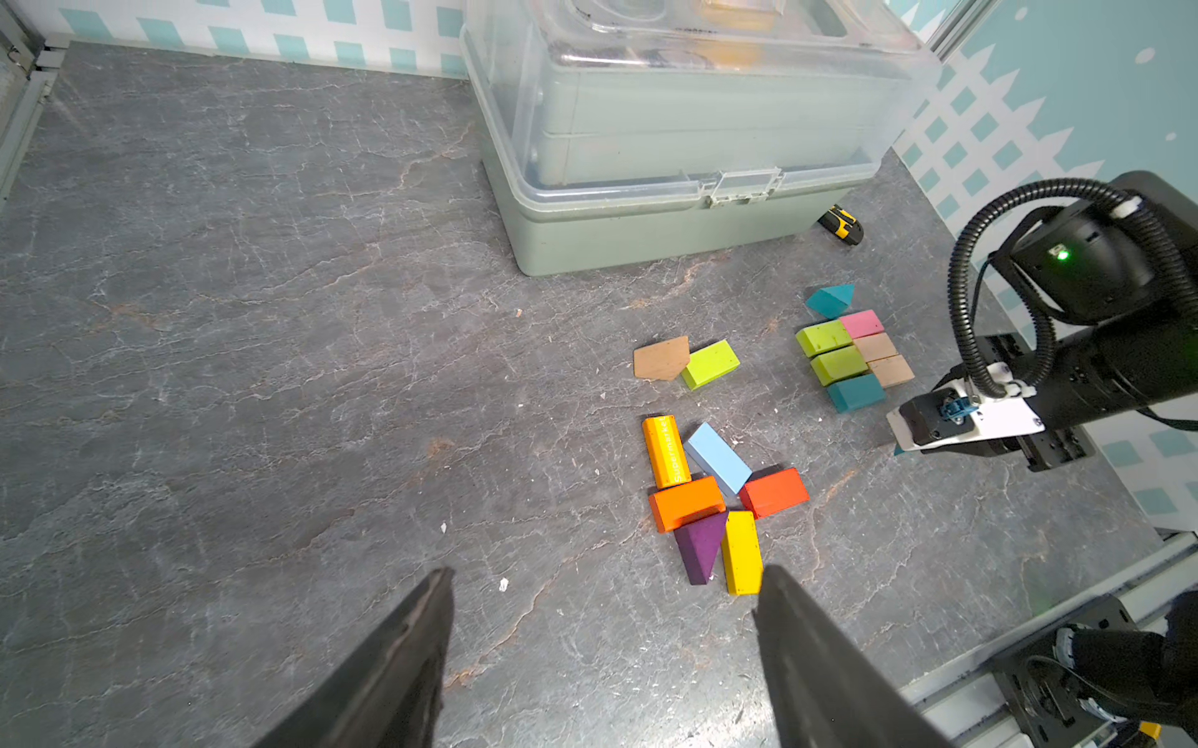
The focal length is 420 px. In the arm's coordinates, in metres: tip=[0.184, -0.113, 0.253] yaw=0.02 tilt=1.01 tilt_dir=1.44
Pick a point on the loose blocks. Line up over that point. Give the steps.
Loose blocks: at (687, 501)
Going straight down, the gripper lands at: (525, 612)
Offset right in the picture: about 0.128 m
Offset up in the picture: about 0.076 m
Picture right, in the arm's axes = (cos(yaw), sin(yaw)) = (cos(0.02), sin(0.02)) = (1.000, 0.020)
Picture up, in the arm's axes = (-sin(yaw), cos(yaw)) = (-0.020, 1.000)
Move = offset right * picture right + offset up * picture up = 0.128 * (1.000, 0.020) + 0.076 * (-0.020, 1.000) = (0.126, 0.079) m
Goal = tip + move = (0.184, -0.113) + (0.126, 0.079) = (0.310, -0.034) m
Length of the move = sqrt(0.126^2 + 0.079^2) = 0.149 m
Lined up before moving (within 0.02 m)? 0.149 >= 0.02, so no
